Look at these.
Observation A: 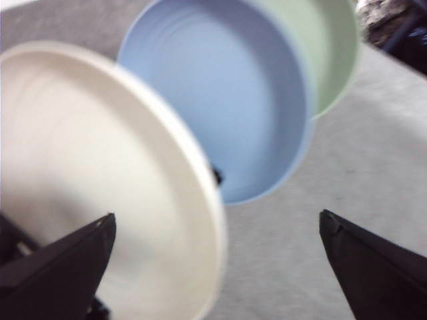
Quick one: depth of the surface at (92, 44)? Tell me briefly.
Around 449 millimetres.

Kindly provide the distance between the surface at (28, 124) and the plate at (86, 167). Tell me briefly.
That's roughly 58 millimetres.

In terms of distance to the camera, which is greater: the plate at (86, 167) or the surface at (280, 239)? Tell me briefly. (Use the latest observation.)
The surface at (280, 239) is further.

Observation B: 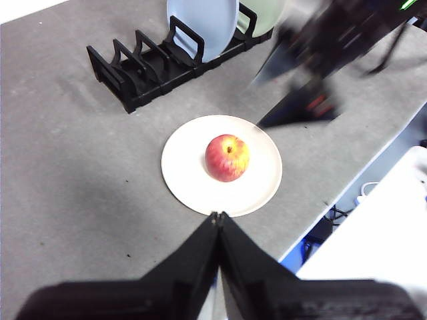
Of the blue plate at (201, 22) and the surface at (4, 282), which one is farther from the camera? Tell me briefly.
The blue plate at (201, 22) is further away.

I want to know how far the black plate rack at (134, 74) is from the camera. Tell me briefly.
It's 604 millimetres away.

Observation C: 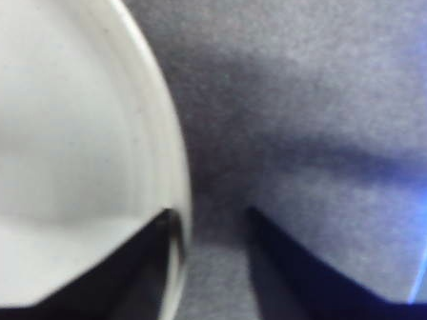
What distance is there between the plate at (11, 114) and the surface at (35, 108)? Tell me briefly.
I'd say 10 millimetres.

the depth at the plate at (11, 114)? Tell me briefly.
Its depth is about 142 millimetres.

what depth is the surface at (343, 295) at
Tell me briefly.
Its depth is about 83 millimetres.

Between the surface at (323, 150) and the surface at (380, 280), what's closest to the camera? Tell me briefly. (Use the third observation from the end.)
The surface at (380, 280) sits closer.

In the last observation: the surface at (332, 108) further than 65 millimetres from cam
Yes

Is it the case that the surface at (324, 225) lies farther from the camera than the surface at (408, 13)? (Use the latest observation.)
Yes

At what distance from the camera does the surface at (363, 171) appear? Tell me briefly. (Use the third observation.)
Around 134 millimetres.

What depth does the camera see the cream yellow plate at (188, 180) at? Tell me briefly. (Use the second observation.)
Looks like 496 millimetres.

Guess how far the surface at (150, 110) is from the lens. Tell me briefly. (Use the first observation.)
That's 162 millimetres.

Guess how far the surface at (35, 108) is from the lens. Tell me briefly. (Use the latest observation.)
It's 140 millimetres away.

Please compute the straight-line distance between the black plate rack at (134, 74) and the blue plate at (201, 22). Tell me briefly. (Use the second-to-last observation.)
174 millimetres or so.

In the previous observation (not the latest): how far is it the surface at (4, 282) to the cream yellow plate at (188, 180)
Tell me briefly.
roughly 283 millimetres

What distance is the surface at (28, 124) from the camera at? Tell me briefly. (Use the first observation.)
The surface at (28, 124) sits about 227 millimetres away.

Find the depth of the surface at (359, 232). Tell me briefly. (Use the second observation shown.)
The depth is 490 millimetres.

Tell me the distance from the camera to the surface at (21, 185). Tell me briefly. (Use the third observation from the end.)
Roughly 240 millimetres.

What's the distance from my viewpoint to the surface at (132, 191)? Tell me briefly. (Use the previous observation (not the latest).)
I'd estimate 488 millimetres.

